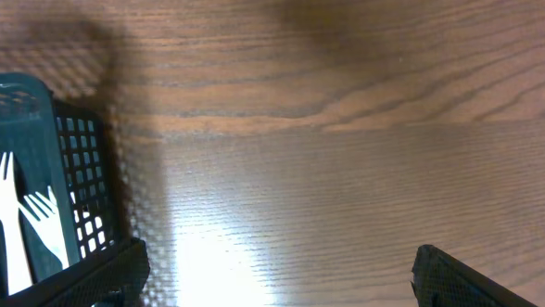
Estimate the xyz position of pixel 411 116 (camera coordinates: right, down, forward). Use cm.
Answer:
(12.9, -3.4, 27.4)

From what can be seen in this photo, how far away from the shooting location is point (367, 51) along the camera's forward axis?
10.58 inches

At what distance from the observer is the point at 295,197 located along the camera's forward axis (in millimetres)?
275

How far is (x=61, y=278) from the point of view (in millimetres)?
66

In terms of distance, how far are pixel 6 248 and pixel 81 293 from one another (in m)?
0.269

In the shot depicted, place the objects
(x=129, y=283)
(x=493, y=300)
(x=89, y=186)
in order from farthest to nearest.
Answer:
(x=89, y=186) → (x=129, y=283) → (x=493, y=300)

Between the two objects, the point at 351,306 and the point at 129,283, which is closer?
the point at 129,283

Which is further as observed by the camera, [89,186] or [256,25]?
[256,25]

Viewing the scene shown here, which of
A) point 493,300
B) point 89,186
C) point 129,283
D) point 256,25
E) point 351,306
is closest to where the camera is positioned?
point 493,300

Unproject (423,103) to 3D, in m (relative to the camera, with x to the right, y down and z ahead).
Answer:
(0.139, -0.046, 0.274)

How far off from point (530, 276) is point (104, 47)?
45.4cm

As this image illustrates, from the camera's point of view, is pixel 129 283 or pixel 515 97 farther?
pixel 515 97

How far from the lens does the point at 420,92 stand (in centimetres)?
27.3

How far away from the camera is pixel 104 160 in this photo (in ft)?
0.836

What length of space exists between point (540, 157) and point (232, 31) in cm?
31.5

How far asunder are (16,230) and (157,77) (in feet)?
0.573

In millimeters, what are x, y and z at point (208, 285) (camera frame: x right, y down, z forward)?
(-59, 121, 276)

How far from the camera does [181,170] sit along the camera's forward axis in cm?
26.8

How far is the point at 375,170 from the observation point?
0.906ft

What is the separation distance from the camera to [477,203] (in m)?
0.283

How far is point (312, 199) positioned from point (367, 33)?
0.158 m

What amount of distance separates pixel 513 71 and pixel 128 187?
36.9 cm

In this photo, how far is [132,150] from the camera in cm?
26.5
